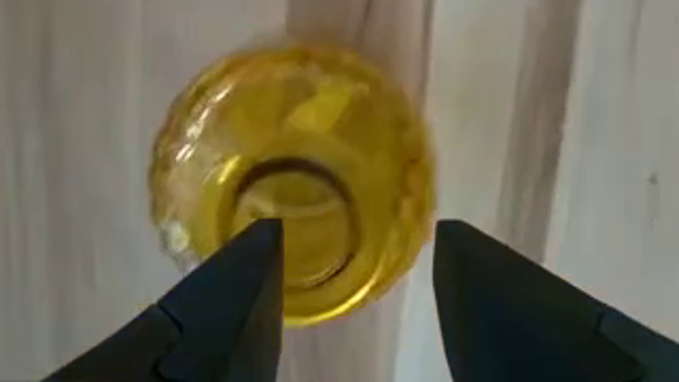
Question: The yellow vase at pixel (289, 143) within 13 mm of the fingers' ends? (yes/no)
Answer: no

